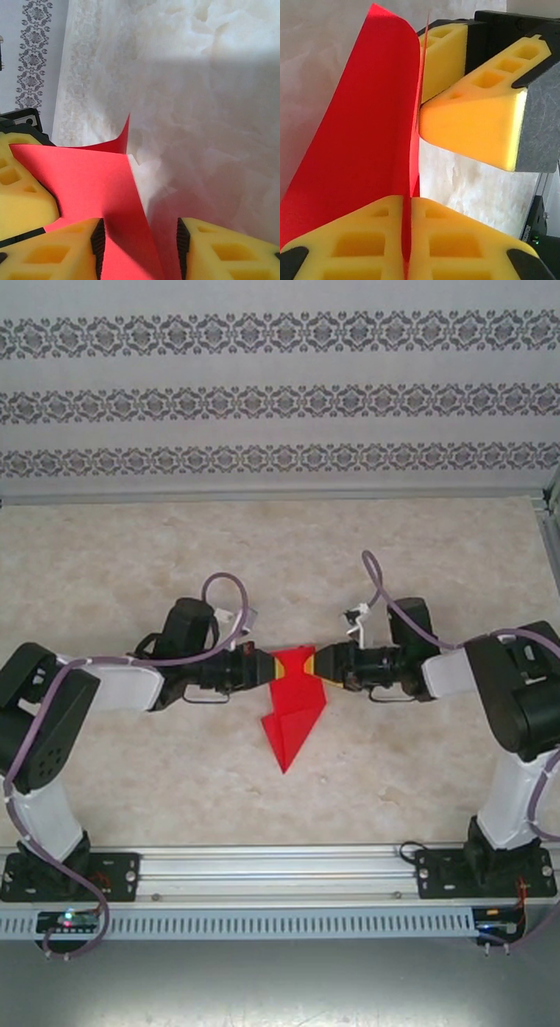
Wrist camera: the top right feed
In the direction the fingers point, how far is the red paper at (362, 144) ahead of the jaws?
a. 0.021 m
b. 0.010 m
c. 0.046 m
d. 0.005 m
c
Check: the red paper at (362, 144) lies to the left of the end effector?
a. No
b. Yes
b
